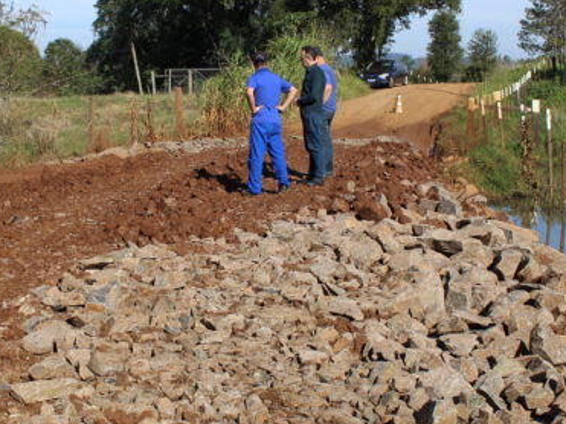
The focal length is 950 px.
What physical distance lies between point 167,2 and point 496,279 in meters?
42.9

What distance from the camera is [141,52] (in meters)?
52.0

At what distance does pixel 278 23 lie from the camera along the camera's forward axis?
45671 mm

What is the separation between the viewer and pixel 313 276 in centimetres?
749

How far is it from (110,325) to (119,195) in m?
4.31

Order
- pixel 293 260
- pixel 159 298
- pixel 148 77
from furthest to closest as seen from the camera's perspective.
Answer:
pixel 148 77, pixel 293 260, pixel 159 298

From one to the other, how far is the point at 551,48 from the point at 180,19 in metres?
22.2

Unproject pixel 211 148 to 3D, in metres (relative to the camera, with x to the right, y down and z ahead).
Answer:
(-1.21, -1.07, 15.92)

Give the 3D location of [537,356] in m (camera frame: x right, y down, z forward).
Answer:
(1.63, 0.93, 6.32)

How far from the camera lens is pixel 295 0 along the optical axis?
153ft

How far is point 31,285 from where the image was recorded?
7.19 m

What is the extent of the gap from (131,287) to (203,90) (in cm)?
1413

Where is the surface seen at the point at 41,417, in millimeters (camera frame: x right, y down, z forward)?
(-1303, 1112, 5054)

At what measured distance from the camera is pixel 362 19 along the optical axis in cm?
4771

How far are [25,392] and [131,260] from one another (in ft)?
7.93

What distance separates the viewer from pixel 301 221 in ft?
30.0

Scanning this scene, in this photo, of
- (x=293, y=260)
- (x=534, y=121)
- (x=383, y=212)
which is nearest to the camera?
(x=293, y=260)

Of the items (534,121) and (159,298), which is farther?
(534,121)

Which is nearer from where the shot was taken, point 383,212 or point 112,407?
point 112,407

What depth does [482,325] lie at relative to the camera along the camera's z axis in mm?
6999

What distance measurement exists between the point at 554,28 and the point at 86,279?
179ft

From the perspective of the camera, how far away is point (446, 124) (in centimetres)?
2335
